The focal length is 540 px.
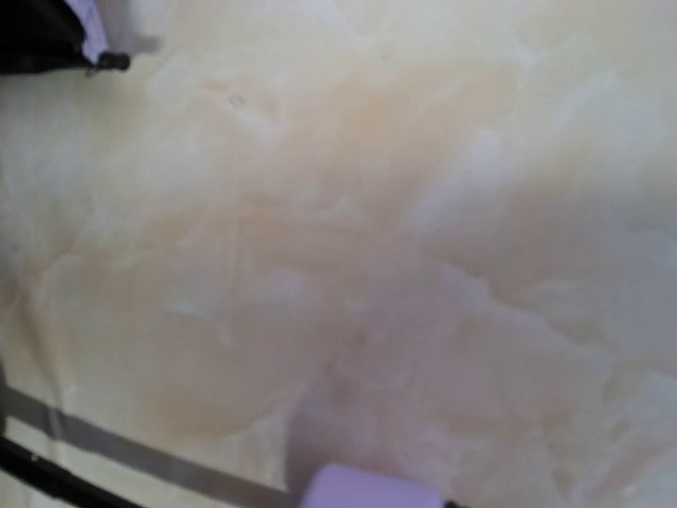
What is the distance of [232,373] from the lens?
112 millimetres

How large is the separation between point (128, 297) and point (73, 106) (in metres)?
0.049

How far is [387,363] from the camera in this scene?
10.4cm

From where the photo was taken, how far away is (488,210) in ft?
0.323

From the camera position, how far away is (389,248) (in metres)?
0.103

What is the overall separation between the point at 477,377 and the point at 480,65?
0.060 metres

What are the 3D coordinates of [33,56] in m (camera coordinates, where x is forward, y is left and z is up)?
(0.111, 0.069, 0.046)

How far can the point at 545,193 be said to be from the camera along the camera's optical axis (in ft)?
0.315

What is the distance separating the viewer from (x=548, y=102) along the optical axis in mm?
95

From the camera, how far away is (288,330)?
0.357 ft

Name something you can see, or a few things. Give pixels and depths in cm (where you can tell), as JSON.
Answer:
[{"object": "white tag", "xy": [89, 18], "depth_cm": 11.1}, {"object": "blurred shaft", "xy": [51, 479]}, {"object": "knob", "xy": [369, 492]}]

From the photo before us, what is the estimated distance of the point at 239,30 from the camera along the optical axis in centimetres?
11.0

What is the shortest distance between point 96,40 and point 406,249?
8.4 centimetres

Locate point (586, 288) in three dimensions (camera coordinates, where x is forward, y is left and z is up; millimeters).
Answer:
(94, -47, -6)

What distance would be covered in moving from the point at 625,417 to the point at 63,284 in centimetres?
12.7
